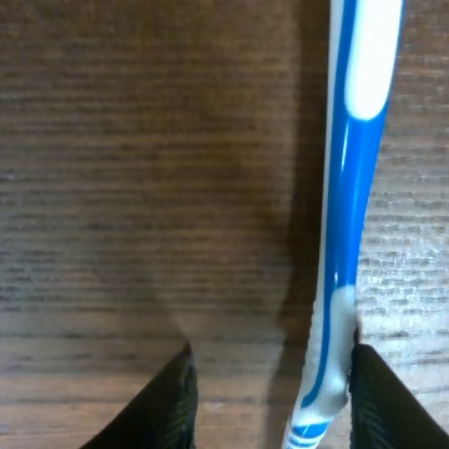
- wrist cam: the toothbrush at [366, 19] above or below the jaws' center line, how far
In mm, please. Roughly is fine. Tell me briefly.
- Just 74 millimeters up.
- does the tool need to go right to center on the toothbrush at [366, 19]
(Y/N)
- Y.
